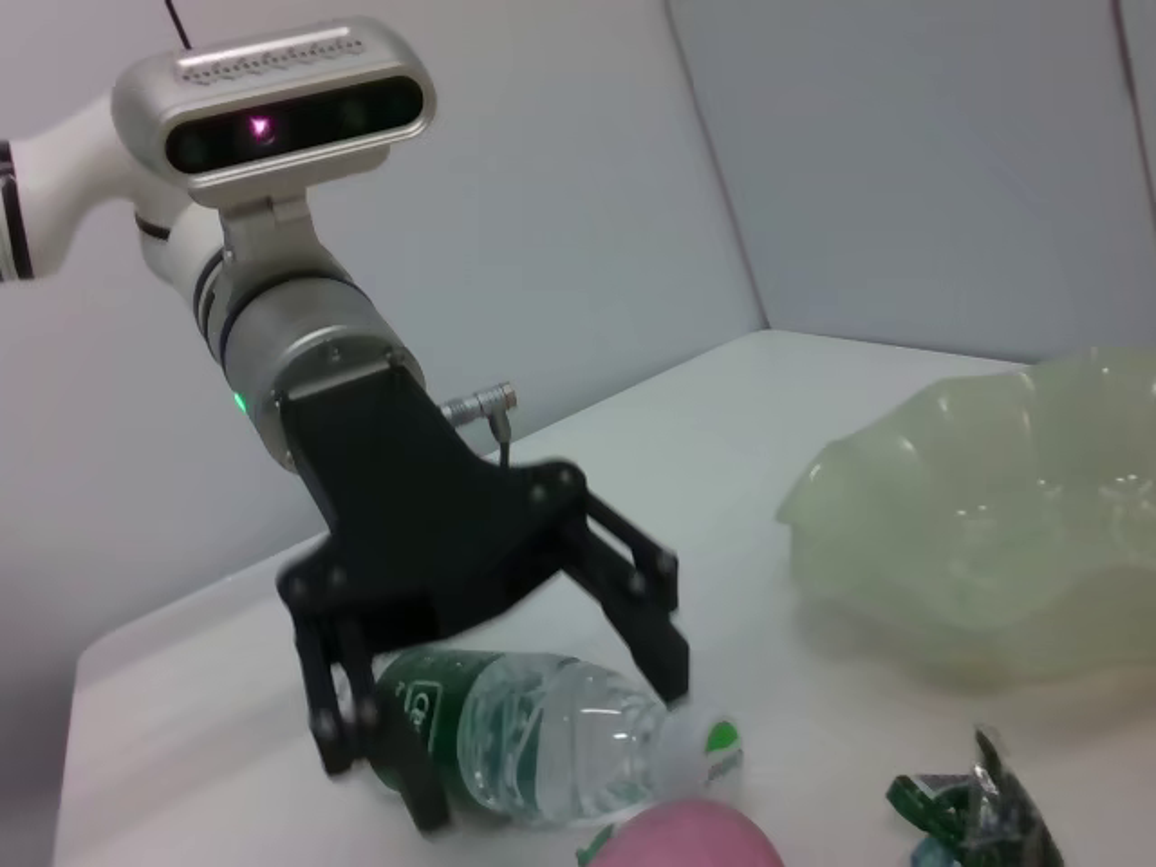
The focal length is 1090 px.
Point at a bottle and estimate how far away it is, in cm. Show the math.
Position in the image: (544, 739)
Edges: (554, 823), (562, 657)
Size in pixels = sqrt((562 - 554)^2 + (823 - 657)^2) = 166 px
Physical size ≈ 5.9 cm
Distance from the camera = focal length * physical size / size in pixels = 1090 * 5.9 / 166 = 38.7 cm
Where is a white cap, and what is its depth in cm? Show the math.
Position in the image: (699, 745)
Edges: (654, 751), (743, 755)
Size in pixels = sqrt((743 - 654)^2 + (755 - 751)^2) = 89 px
Physical size ≈ 3.1 cm
Distance from the camera = focal length * physical size / size in pixels = 1090 * 3.1 / 89 = 38.0 cm
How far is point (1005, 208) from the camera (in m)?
0.64
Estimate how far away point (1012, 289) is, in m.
0.66
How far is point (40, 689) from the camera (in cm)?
80.4
